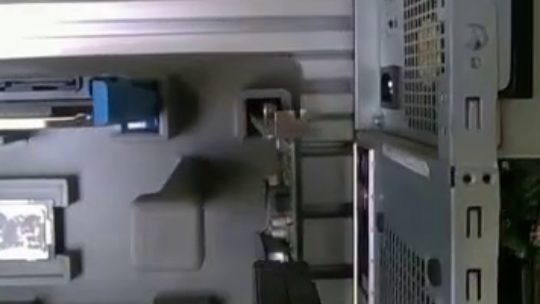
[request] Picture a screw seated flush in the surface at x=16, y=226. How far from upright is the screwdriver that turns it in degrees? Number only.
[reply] 3
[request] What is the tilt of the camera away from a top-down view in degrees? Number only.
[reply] 7
